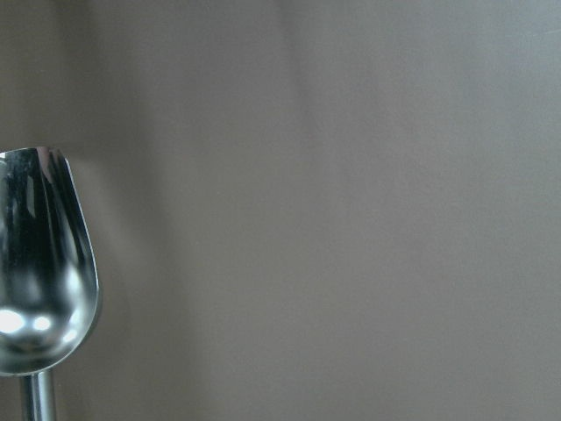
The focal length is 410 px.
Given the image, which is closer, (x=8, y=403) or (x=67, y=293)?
(x=67, y=293)

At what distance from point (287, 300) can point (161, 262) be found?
0.098m

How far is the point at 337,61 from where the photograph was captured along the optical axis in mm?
291

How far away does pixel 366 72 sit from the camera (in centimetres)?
29.3

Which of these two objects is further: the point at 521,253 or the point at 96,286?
the point at 521,253

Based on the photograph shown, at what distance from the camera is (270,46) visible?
28.8 centimetres

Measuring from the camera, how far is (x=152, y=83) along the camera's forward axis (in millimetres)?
287

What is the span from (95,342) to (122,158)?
0.456 ft

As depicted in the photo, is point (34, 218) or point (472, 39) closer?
point (34, 218)

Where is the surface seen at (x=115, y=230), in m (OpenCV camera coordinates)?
(-0.122, 0.015, 0.297)

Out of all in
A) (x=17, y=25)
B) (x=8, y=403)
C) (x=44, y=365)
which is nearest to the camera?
(x=44, y=365)

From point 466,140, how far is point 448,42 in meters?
0.072

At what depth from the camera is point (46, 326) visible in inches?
10.30

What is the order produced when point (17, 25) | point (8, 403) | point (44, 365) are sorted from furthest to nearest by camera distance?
point (8, 403)
point (17, 25)
point (44, 365)

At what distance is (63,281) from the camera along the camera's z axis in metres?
0.268

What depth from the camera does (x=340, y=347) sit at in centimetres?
31.2

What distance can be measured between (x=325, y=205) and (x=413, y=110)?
94mm

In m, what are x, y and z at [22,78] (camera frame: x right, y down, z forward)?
(-0.181, -0.091, 0.282)

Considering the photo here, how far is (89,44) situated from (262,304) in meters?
0.223

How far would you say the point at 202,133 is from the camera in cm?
29.2

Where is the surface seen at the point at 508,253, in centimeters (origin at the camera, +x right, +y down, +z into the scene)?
(17.4, 3.4, 31.1)

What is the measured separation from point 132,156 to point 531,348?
1.115 ft

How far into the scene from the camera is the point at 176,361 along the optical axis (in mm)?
307
